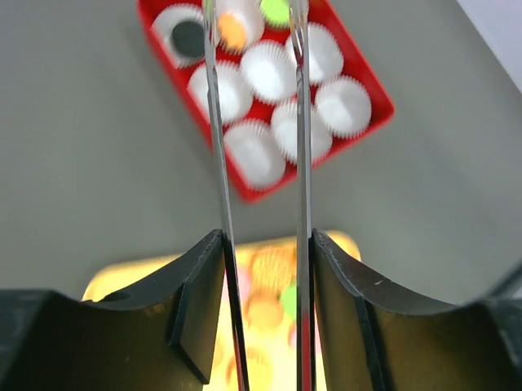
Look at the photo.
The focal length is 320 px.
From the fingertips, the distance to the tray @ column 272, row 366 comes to 26.5 centimetres.
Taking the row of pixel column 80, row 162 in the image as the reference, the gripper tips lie below it.
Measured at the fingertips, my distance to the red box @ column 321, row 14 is 34.7 centimetres.
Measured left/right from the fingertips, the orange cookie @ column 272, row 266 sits 0.7 centimetres right.
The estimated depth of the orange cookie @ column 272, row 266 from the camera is 35.8 centimetres.
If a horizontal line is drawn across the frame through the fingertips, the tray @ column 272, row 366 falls below it.
